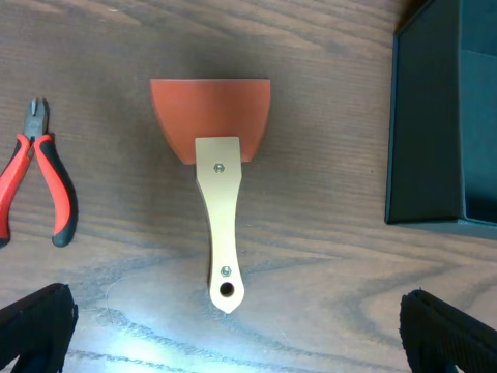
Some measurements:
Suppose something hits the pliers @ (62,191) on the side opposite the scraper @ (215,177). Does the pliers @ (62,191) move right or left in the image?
right
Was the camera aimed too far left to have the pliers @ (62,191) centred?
no
